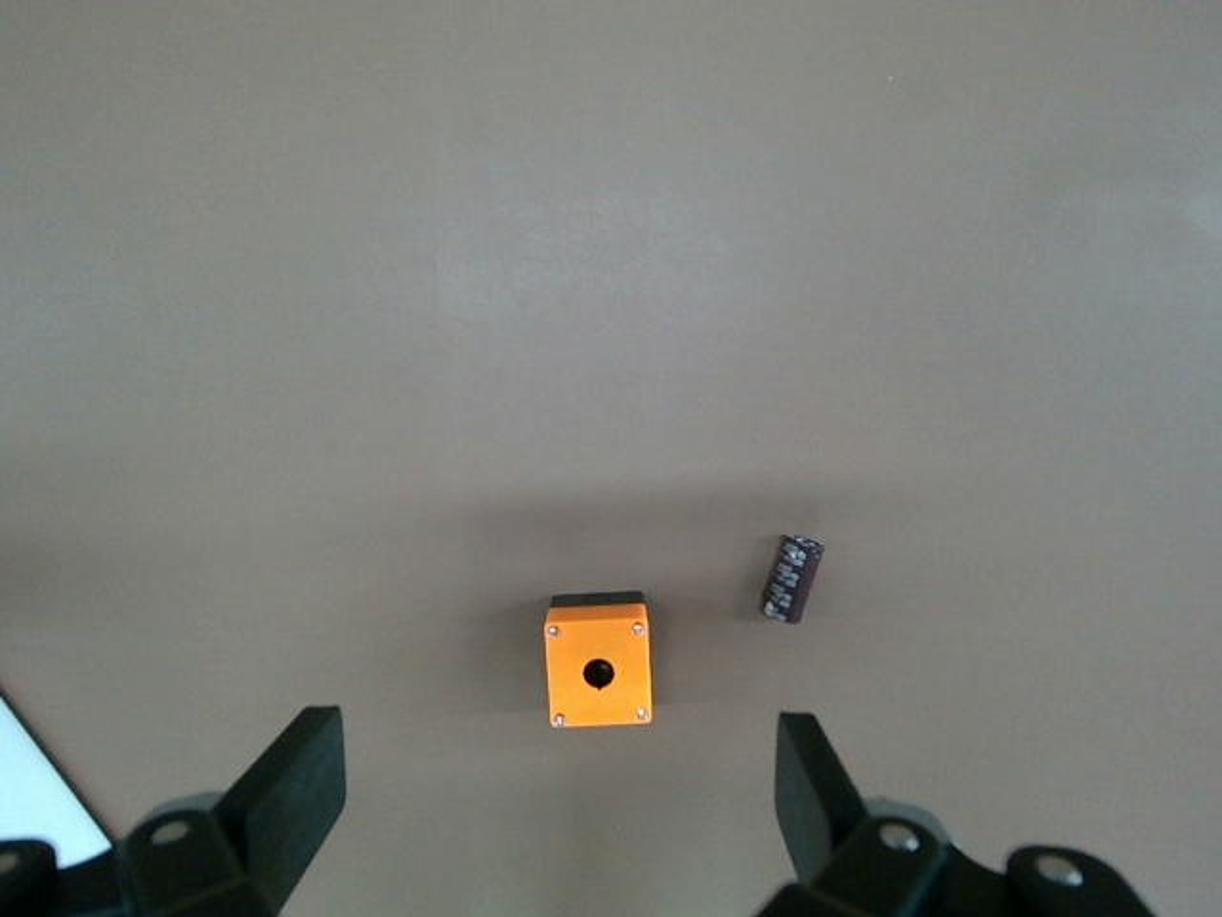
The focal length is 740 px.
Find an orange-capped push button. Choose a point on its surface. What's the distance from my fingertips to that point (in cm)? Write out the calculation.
Where the fingertips would meet: at (567, 730), depth ≈ 16.4 cm
Orange-capped push button: at (596, 631), depth ≈ 50.9 cm
Ahead = object depth - fingertip depth = 50.9 - 16.4 = 34.5 cm
Right of the fingertips ≈ -0.2 cm
Down from the fingertips ≈ 5.7 cm
Straight-line distance = sqrt(ahead^2 + right^2 + down^2) = sqrt(34.5^2 + (-0.2)^2 + 5.7^2) = 35.0 cm
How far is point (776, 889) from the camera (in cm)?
60.3
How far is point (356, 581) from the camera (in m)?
0.57
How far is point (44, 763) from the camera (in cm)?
58.3
